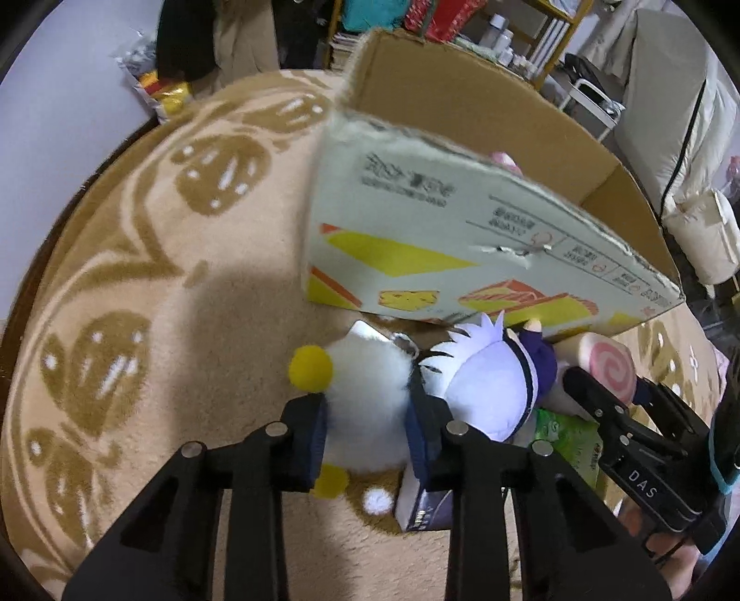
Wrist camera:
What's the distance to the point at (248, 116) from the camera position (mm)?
235 millimeters
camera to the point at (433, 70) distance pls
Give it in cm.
13.8 centimeters
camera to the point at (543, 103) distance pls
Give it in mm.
141 millimeters
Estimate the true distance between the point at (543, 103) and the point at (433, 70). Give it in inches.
3.4 inches
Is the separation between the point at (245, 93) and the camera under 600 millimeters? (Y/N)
Y
